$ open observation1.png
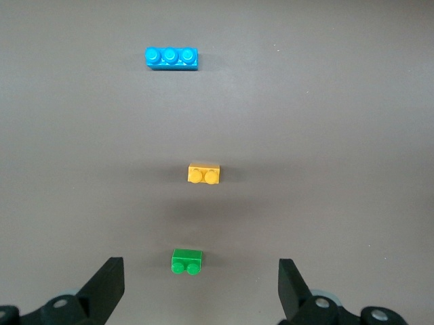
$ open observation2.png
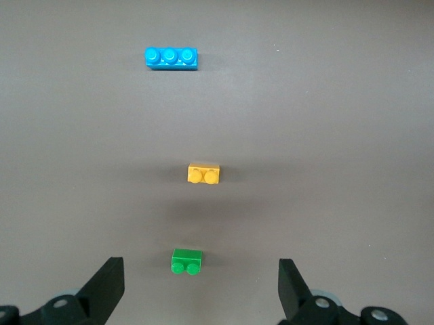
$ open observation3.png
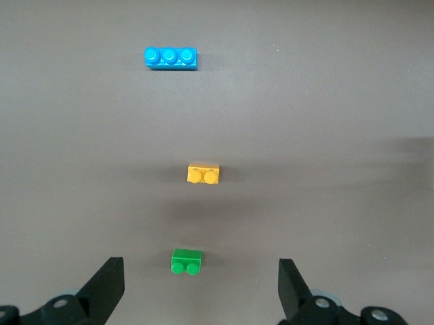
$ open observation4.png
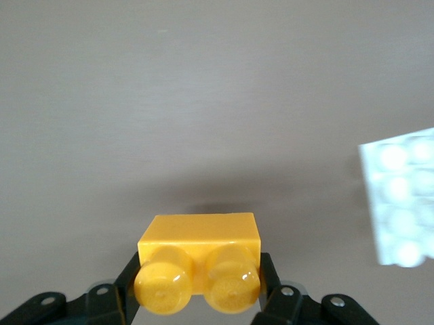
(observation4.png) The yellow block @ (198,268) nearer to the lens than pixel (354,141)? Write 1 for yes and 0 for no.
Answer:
1
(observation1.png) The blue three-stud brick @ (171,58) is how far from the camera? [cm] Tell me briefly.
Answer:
Close to 47.7cm.
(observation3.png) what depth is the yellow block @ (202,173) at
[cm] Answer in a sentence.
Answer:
Its depth is about 52.6cm.
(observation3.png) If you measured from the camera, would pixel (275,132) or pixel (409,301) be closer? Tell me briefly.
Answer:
Closer: pixel (275,132)
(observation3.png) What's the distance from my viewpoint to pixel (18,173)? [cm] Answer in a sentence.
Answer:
Pixel (18,173) sits about 55.2cm away.
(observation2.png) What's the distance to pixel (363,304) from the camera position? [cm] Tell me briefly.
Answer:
Depth: 64.0cm.
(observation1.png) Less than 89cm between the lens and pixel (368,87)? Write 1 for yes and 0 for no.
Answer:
1
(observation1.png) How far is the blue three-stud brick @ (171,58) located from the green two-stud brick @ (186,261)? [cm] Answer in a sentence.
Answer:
I'd say 41.2cm.
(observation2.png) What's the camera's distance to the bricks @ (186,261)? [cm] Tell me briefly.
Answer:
56.4cm, roughly.
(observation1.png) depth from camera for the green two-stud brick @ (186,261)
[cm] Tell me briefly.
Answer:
Around 56.4cm.
